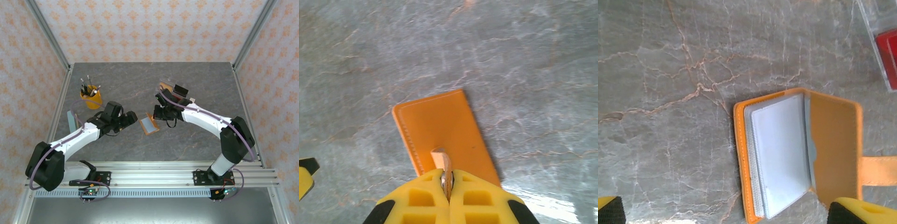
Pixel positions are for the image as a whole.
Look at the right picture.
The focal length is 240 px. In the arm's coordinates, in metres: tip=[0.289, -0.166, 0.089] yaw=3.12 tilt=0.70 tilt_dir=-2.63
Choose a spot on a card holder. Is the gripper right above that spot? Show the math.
Card holder: pixel (835, 148)
Where the gripper would land: (656, 161)
Gap right in the image ≈ 0.119 m
Gap up in the image ≈ 0.000 m
Image right, in the arm's axes = (cos(yaw), sin(yaw)) = (cos(3.12), sin(3.12)) = (-1.000, 0.022)
Image up, in the arm's axes = (-sin(yaw), cos(yaw)) = (-0.022, -1.000)
Move = gap right × image right + gap up × image up = 0.119 × (-1.000, 0.022) + 0.000 × (-0.022, -1.000) = (-0.119, 0.003) m
Goal = tip + move = (0.289, -0.166) + (-0.119, 0.003) = (0.170, -0.163) m
Length of the move = √((-0.119)² + 0.003²) = 0.119 m
Lined up (within 0.02 m)? 0.119 ≥ 0.02, so no
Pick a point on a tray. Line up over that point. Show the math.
Tray: pixel (873, 26)
Where the gripper would land: (656, 161)
Gap right in the image ≈ 0.264 m
Gap up in the image ≈ 0.117 m
Image right, in the arm's axes = (cos(yaw), sin(yaw)) = (cos(3.12), sin(3.12)) = (-1.000, 0.022)
Image up, in the arm's axes = (-sin(yaw), cos(yaw)) = (-0.022, -1.000)
Move = gap right × image right + gap up × image up = 0.264 × (-1.000, 0.022) + 0.117 × (-0.022, -1.000) = (-0.267, -0.111) m
Goal = tip + move = (0.289, -0.166) + (-0.267, -0.111) = (0.022, -0.277) m
Length of the move = √((-0.267)² + (-0.111)²) = 0.289 m
Already lined up (within 0.02 m)? 0.289 ≥ 0.02, so no
